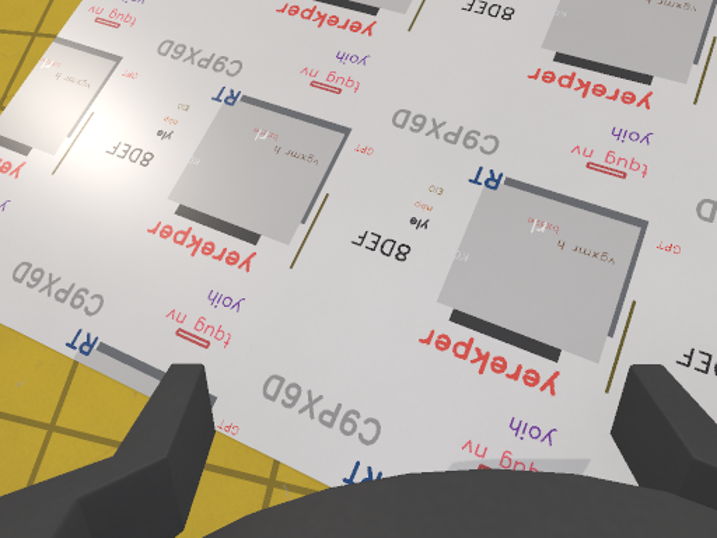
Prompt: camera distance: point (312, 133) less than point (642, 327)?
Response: No

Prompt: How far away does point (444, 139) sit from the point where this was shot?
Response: 13.8 centimeters

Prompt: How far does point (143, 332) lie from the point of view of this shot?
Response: 13.1 centimeters

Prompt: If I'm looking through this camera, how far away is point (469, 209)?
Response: 13.1 centimeters

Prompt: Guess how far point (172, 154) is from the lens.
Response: 14.7 centimeters

